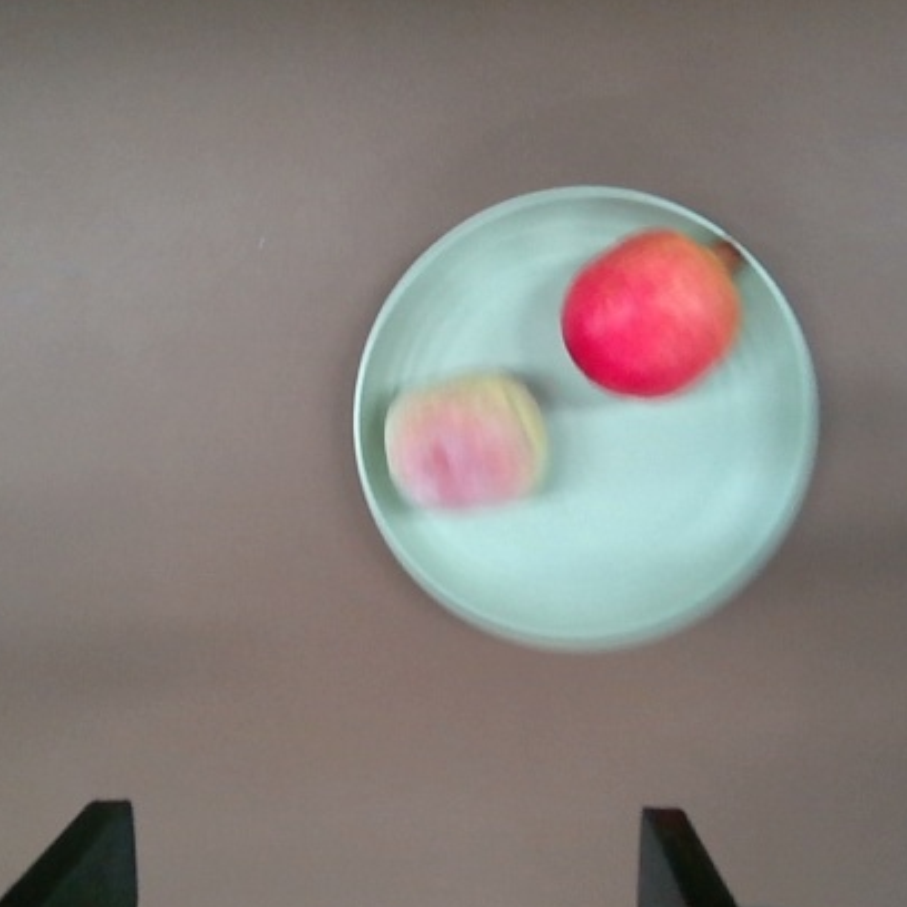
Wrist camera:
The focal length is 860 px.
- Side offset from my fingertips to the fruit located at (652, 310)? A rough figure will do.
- That's 10 centimetres right.
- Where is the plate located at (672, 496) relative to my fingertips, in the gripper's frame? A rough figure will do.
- It's 13 centimetres right, 3 centimetres up and 29 centimetres forward in the gripper's frame.
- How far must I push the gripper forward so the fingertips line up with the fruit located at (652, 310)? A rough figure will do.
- Approx. 23 centimetres.
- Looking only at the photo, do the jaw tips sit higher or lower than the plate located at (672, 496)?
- The jaw tips are lower in the photo.
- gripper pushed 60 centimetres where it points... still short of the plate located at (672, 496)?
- No
